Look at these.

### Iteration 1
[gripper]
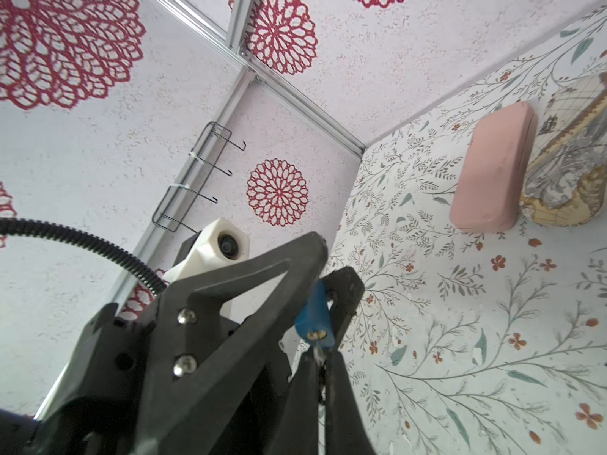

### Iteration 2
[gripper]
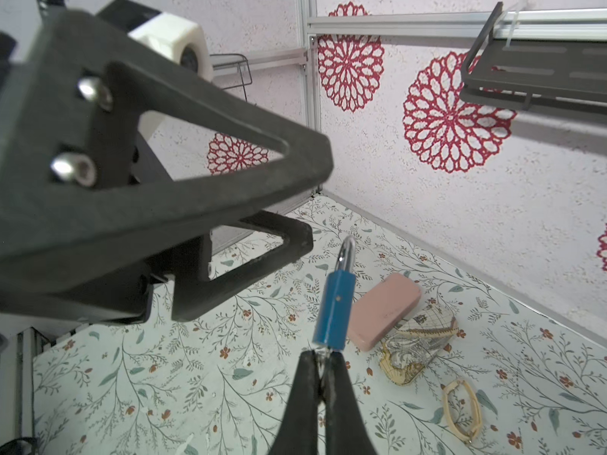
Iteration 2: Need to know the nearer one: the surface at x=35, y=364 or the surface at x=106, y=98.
the surface at x=106, y=98

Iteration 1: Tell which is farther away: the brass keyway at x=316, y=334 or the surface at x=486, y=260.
the surface at x=486, y=260

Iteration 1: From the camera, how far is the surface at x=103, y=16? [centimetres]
about 55.9 cm

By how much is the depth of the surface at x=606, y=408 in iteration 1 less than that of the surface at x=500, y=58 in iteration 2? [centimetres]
17.1 cm

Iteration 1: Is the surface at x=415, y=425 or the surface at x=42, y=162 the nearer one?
the surface at x=415, y=425

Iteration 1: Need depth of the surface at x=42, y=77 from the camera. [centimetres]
about 51.0 cm

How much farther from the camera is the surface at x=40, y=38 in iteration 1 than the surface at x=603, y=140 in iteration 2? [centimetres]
18.3 cm

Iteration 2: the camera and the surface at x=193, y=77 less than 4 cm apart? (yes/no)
no

